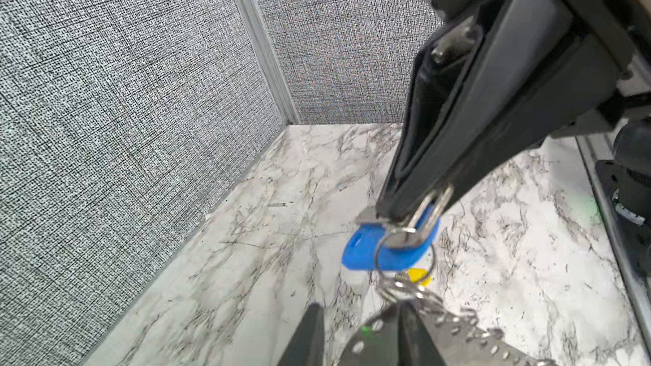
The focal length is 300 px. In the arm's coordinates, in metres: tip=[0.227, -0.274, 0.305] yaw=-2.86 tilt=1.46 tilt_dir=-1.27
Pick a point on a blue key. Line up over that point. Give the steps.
Blue key: at (368, 251)
Spot straight below the gripper: (364, 344)
Gap right in the image ≈ 0.007 m
Gap up in the image ≈ 0.019 m
Image right, in the arm's axes = (cos(yaw), sin(yaw)) = (cos(-2.86), sin(-2.86)) = (-0.961, -0.278)
Image up, in the arm's axes = (-sin(yaw), cos(yaw)) = (0.278, -0.961)
Move = gap right × image right + gap up × image up = 0.007 × (-0.961, -0.278) + 0.019 × (0.278, -0.961) = (-0.001, -0.020) m
Target = tip + move = (0.227, -0.274) + (-0.001, -0.020) = (0.226, -0.294) m
Length of the move = √((-0.001)² + (-0.020)²) = 0.02002 m
Lined up before moving (within 0.02 m)? 0.02002 ≥ 0.02, so no
